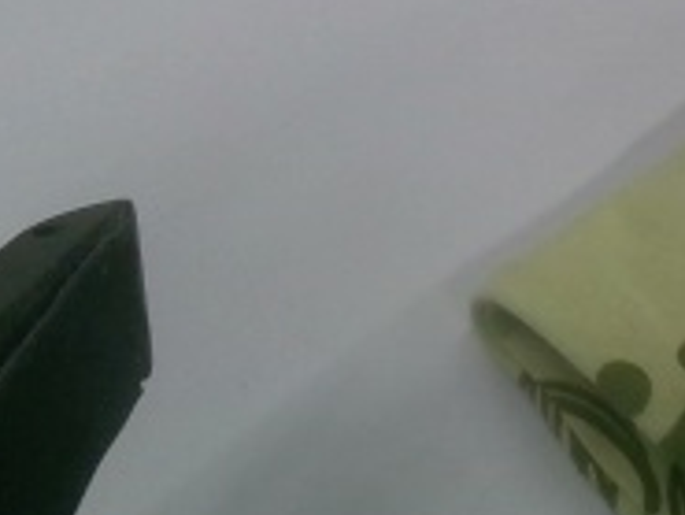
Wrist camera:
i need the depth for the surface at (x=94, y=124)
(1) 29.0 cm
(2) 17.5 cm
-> 2
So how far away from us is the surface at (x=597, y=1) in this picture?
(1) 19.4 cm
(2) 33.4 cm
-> 1
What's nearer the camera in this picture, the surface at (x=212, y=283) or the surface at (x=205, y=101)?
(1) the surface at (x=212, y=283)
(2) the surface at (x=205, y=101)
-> 1
